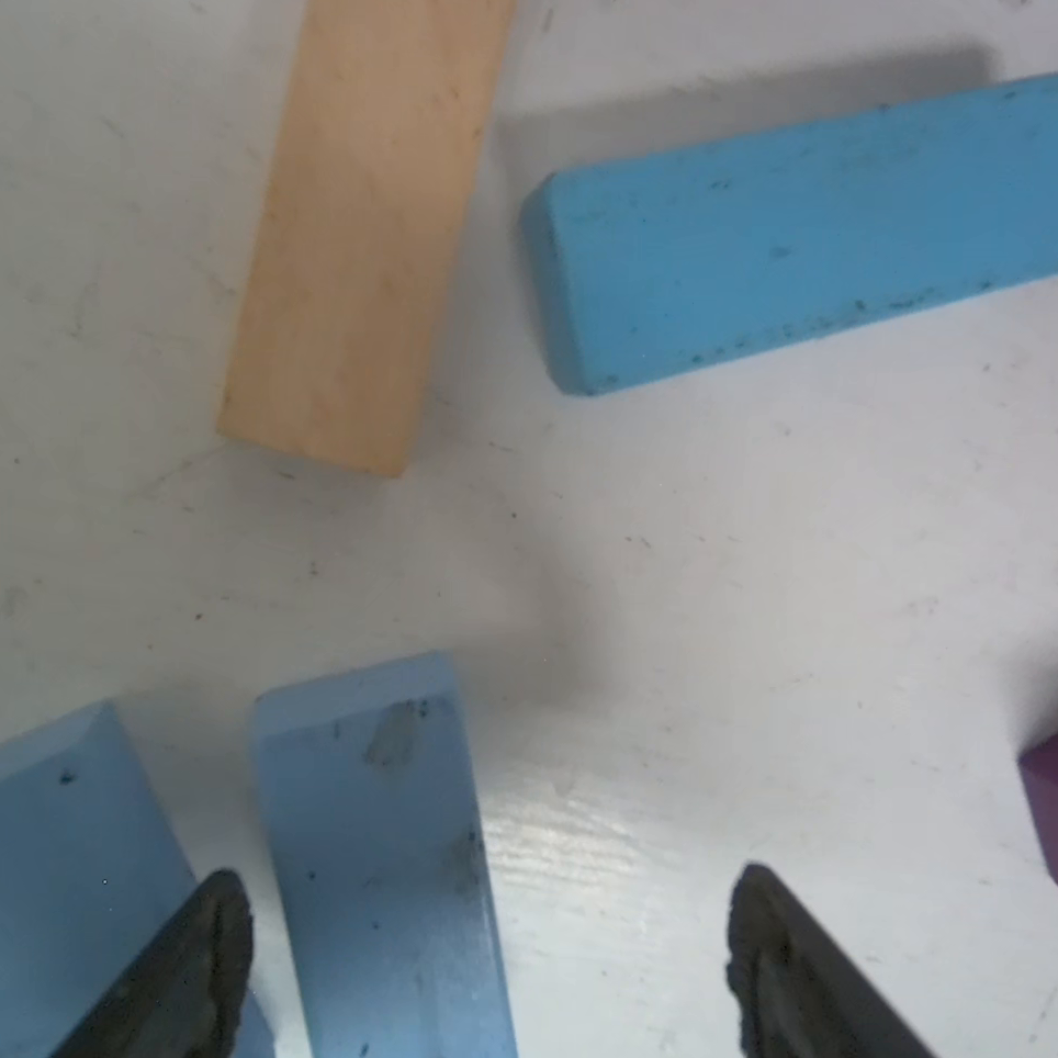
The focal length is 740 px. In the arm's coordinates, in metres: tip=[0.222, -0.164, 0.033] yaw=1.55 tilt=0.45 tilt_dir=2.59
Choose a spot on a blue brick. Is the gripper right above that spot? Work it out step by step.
Blue brick: at (382, 901)
Going straight down, the gripper lands at: (475, 853)
Gap right in the picture ~ -0.013 m
Gap up in the picture ~ -0.005 m
Picture right, in the arm's axes = (cos(yaw), sin(yaw)) = (cos(1.55), sin(1.55)) = (0.021, 1.000)
Picture up, in the arm's axes = (-sin(yaw), cos(yaw)) = (-1.000, 0.021)
Move = gap right * picture right + gap up * picture up = -0.013 * (0.021, 1.000) + (-0.005) * (-1.000, 0.021) = (0.005, -0.013) m
New position = tip + move = (0.222, -0.164) + (0.005, -0.013) = (0.227, -0.177) m
Length of the move = sqrt(0.005**2 + (-0.013)**2) = 0.014 m
Lined up (within 0.02 m)? 0.014 < 0.02, so yes
